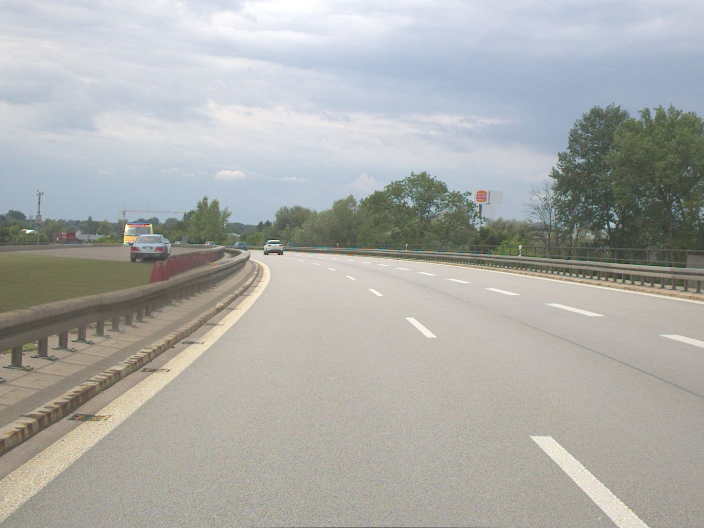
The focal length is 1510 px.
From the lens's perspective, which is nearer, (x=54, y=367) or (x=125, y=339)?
(x=54, y=367)

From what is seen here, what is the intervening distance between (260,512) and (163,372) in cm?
902

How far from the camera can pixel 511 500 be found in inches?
342

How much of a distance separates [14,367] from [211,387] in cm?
194

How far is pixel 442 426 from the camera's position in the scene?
12079 millimetres

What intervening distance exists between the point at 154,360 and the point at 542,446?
26.5 ft

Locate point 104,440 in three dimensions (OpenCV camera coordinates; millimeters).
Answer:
(-1853, 1307, 11279)

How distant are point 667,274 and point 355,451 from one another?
3669cm

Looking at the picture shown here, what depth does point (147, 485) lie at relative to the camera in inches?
359

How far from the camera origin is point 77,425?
12.2m

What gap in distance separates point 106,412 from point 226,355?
643 cm

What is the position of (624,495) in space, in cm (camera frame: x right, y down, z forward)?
(159, 134, 879)

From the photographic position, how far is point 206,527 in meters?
7.88

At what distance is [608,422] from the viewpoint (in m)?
12.3

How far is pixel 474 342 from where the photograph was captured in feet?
70.6

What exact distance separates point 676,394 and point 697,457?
421cm

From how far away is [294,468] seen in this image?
981 centimetres

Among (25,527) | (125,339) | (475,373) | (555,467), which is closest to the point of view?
(25,527)

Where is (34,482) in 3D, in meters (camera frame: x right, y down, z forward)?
(-1.96, 1.34, 9.34)

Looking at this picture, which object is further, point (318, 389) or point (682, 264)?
point (682, 264)

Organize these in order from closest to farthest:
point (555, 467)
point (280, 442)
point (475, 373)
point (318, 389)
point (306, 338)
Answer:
point (555, 467), point (280, 442), point (318, 389), point (475, 373), point (306, 338)

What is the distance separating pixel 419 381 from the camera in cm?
1577

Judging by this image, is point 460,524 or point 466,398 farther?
point 466,398
